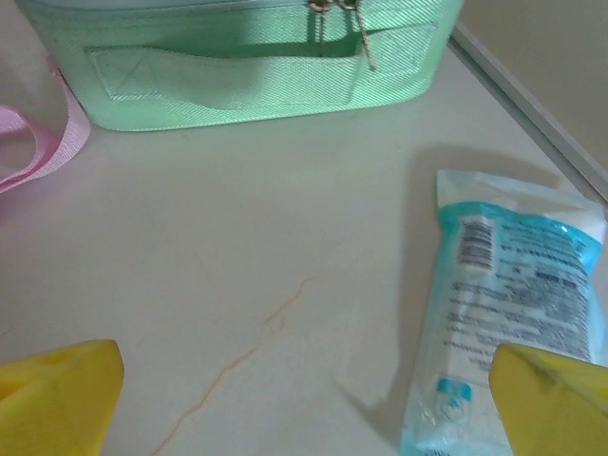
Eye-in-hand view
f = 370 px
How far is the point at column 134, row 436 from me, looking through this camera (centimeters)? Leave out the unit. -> 15.6
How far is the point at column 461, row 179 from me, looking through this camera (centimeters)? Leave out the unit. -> 22.2
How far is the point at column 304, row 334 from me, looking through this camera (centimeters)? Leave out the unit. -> 18.0
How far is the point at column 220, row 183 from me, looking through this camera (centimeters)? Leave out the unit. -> 22.4
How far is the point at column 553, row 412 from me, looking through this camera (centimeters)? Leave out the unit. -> 7.3
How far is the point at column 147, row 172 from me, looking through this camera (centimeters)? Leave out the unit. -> 22.6
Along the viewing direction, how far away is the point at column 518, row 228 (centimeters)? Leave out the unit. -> 19.3
